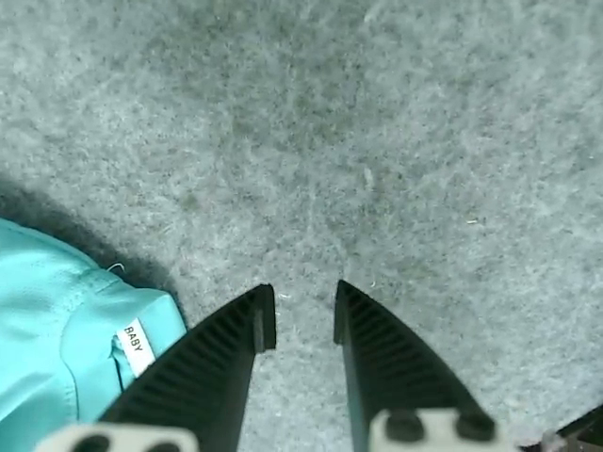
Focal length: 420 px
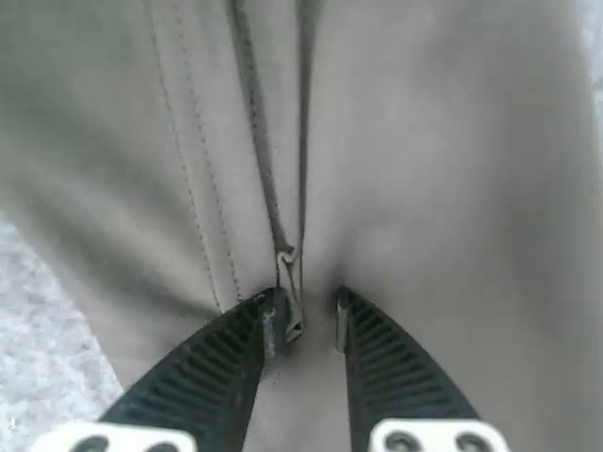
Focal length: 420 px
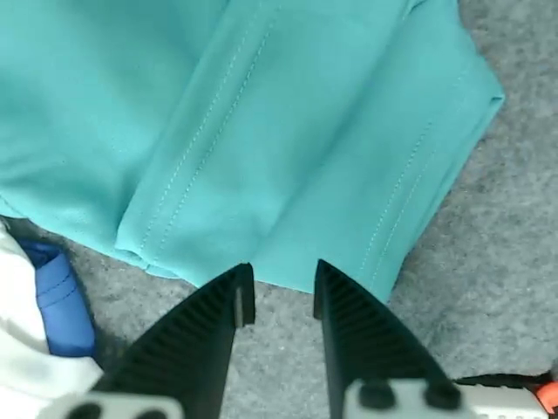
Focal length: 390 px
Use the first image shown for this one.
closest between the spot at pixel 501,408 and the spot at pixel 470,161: the spot at pixel 470,161
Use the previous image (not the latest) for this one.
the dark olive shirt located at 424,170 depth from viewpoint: 11.3 centimetres
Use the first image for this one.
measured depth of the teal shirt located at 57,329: 15.7 centimetres
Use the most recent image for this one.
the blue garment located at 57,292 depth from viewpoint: 17.1 centimetres
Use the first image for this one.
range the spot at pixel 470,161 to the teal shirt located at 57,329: 16.6 centimetres
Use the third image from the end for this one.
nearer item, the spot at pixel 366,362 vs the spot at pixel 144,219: the spot at pixel 366,362
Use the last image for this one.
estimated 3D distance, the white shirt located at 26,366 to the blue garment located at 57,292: 3.7 centimetres
